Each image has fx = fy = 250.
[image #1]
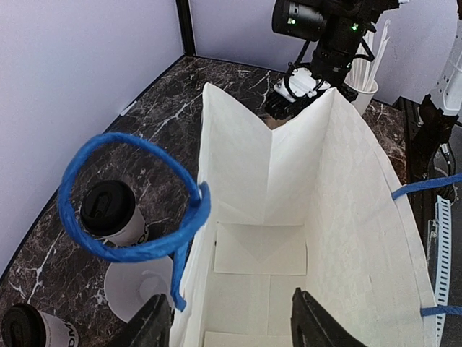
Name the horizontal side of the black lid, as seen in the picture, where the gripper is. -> right
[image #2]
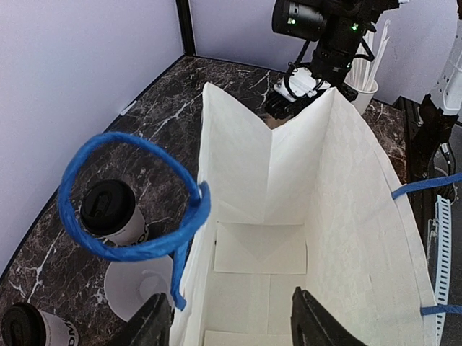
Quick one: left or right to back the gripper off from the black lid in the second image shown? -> right
